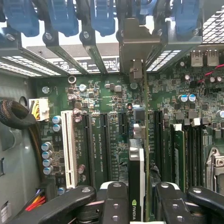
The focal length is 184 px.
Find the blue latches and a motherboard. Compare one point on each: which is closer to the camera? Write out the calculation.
Blue latches: at (63, 18), depth: about 8.7 cm
Motherboard: at (96, 116), depth: about 21.3 cm
Depths: 8.7 < 21.3
Closer: blue latches
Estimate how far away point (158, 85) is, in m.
0.213
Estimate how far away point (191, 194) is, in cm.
9.6
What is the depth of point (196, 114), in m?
0.214
